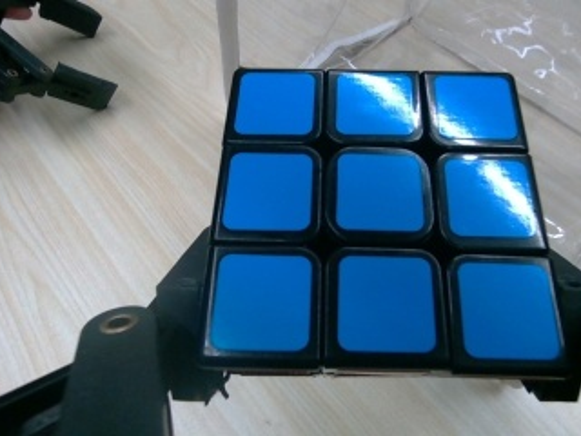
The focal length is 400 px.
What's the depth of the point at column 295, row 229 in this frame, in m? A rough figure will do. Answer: 0.07 metres
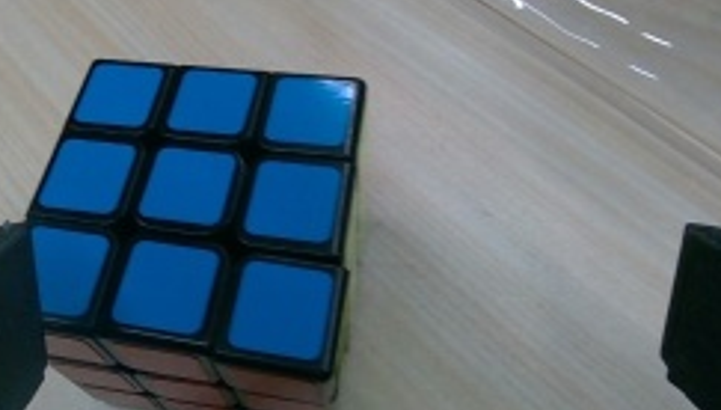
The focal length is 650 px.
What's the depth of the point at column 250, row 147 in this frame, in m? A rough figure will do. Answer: 0.11 metres
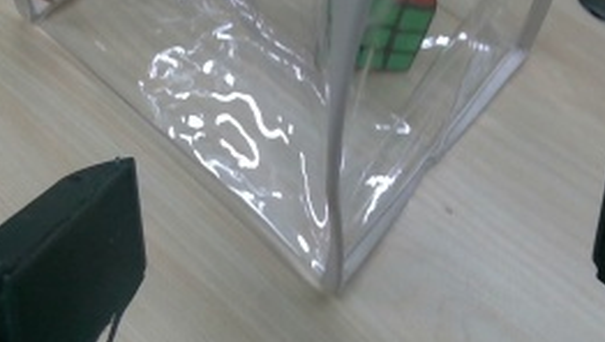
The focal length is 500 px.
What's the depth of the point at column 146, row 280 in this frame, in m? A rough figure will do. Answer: 0.24 metres
